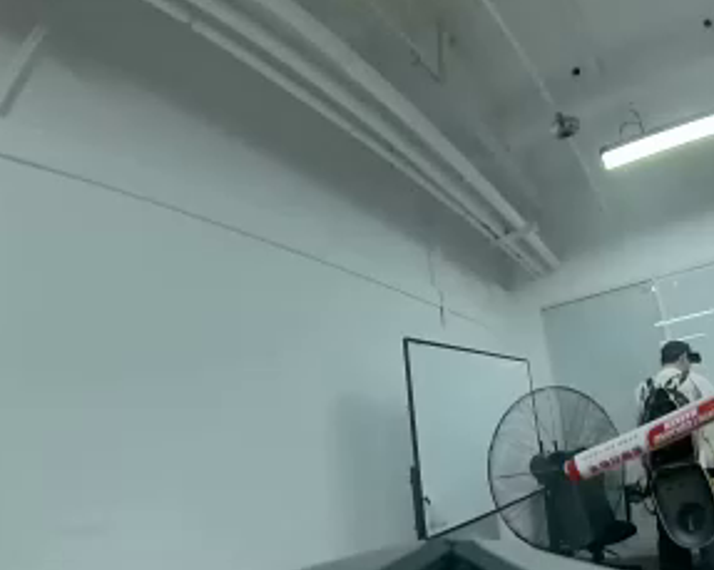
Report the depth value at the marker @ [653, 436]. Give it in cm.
14.4
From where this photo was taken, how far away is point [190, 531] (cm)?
102.7
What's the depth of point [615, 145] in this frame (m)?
1.929
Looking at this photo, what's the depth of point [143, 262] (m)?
1.279
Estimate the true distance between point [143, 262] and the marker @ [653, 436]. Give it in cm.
145.3
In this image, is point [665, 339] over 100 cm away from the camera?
Yes
